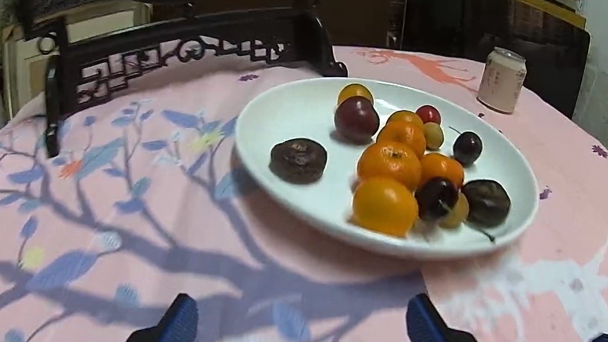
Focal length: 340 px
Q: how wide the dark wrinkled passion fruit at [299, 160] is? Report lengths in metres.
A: ~0.040 m
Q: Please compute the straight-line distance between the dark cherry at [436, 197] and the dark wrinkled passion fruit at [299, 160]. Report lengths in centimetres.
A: ~9.9 cm
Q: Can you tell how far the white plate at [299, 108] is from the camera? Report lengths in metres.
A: ~0.320 m
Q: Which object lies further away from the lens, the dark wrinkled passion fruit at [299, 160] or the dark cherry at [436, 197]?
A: The dark wrinkled passion fruit
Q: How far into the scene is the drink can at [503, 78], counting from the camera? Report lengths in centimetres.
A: ~40.1 cm
